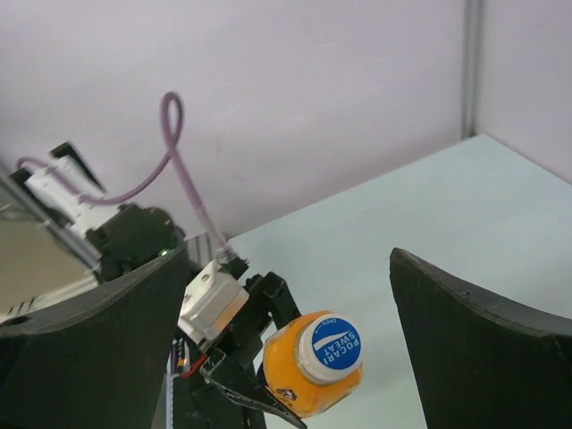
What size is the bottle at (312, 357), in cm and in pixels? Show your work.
Real size ~ 5.3 cm
Edges: (289, 323), (340, 400)
Size in the image = sqrt((340 - 289)**2 + (400 - 323)**2) = 92 px
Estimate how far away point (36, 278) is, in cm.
89.7
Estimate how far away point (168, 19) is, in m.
0.620
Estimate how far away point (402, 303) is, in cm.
13.3
